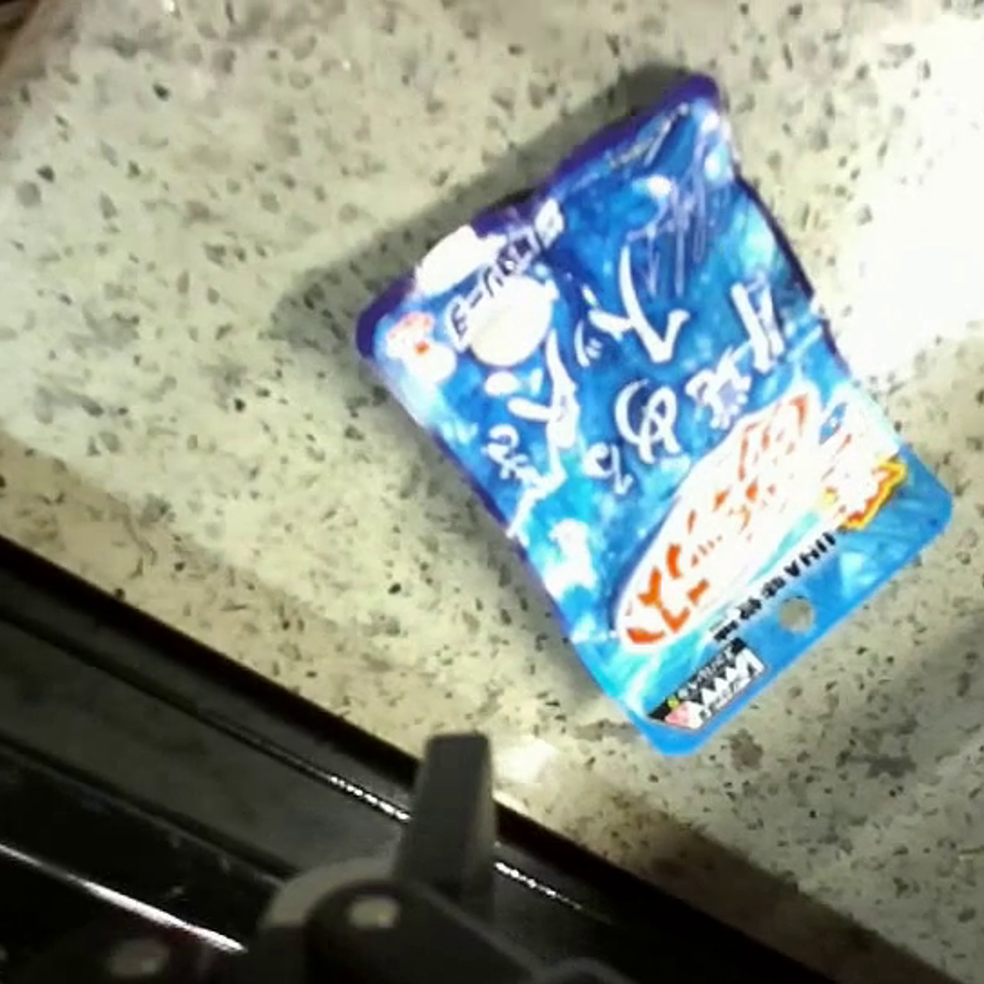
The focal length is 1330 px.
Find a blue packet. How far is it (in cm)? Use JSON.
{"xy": [598, 341], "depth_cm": 24.9}
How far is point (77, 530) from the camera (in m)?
0.259
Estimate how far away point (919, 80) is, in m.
0.256
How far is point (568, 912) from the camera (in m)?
0.319
